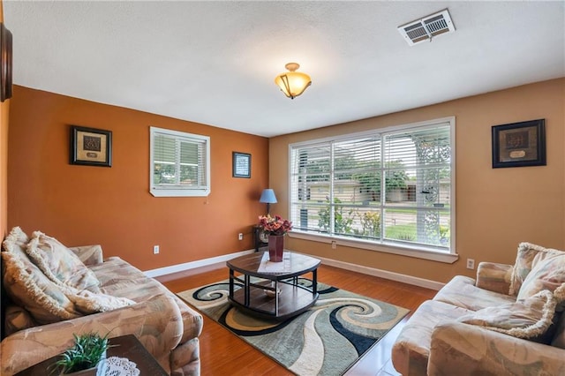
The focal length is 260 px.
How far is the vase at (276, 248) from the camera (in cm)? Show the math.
Opposite edges: (276, 234), (276, 262)
True size: about 30.2 cm
Apparent size = 262 - 234 = 28 px
Distance from the camera = focal length * true size / apparent size = 260 * 30.2 / 28 = 280.4 cm
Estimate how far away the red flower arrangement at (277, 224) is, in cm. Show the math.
Opposite edges: (257, 225), (292, 226)
True size: about 37.8 cm
Apparent size = sqrt((292 - 257)^2 + (226 - 225)^2) = 35 px
Distance from the camera = focal length * true size / apparent size = 260 * 37.8 / 35 = 280.8 cm
